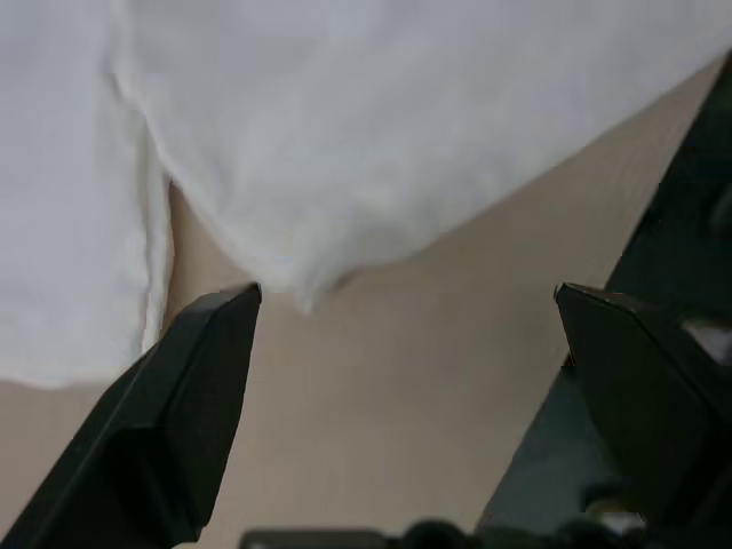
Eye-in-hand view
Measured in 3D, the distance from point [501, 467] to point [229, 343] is 0.11 m.
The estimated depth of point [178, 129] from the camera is 0.18 m.
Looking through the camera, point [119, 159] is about 0.18 m away.
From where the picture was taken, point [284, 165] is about 0.16 m away.
